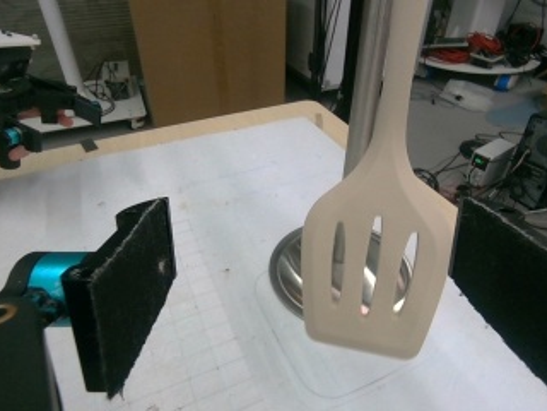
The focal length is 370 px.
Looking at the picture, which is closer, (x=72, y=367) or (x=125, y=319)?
(x=125, y=319)

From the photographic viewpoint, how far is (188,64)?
1.904 metres

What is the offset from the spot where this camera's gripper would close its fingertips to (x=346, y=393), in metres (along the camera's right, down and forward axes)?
(0.048, 0.139, 0.175)

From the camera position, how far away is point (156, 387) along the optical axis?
0.292 m

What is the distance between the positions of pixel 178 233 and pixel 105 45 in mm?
2417

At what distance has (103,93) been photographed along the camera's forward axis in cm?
227.4

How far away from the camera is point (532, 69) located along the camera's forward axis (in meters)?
2.468

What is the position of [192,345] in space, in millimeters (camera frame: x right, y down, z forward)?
(-71, 121, 322)

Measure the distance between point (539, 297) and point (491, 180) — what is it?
1686mm

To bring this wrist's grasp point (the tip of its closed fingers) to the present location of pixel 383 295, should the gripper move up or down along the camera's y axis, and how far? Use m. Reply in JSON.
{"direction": "down", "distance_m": 0.040}

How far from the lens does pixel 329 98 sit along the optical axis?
6.934ft

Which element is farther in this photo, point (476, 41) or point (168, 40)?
point (476, 41)

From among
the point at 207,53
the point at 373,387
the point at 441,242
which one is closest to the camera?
the point at 441,242

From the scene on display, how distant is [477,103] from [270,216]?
2.214 metres

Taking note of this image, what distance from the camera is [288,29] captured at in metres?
2.365

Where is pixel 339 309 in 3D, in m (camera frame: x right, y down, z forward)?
(0.035, 0.055, 0.199)

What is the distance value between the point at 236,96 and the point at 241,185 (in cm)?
167.0

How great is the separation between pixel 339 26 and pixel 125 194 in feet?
5.052

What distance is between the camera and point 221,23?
1.827 metres

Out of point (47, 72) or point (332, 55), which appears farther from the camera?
point (47, 72)

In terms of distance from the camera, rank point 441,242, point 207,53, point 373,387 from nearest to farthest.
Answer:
point 441,242 < point 373,387 < point 207,53

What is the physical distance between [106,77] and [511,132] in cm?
230.2

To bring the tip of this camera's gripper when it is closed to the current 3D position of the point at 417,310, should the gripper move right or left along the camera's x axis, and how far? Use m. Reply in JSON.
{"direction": "right", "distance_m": 0.065}

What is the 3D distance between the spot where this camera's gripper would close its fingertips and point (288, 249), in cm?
29.9

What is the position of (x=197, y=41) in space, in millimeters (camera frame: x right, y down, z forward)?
(-381, -817, 1850)

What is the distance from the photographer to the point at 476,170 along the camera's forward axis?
1.525 meters

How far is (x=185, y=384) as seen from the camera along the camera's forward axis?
0.295m
